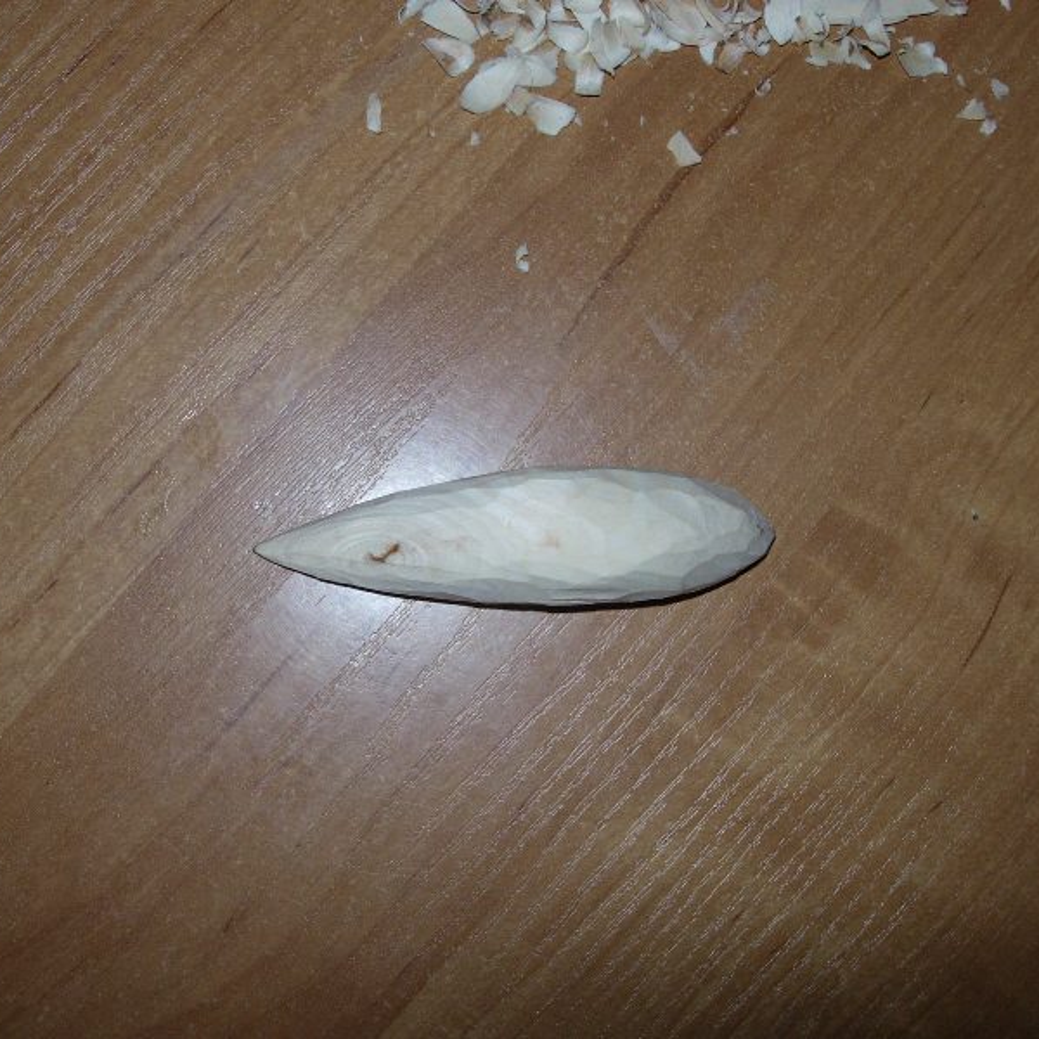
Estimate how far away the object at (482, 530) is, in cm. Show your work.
Opposite edges: (253, 553), (773, 530)
Actual size ≈ 12.0 cm
Size in pixels = √((773 - 253)² + (553 - 530)²) = 521 px
Focal length ≈ 1520 px
Depth = focal length · actual size / size in pixels = 1520 · 12.0 / 521 = 35.0 cm
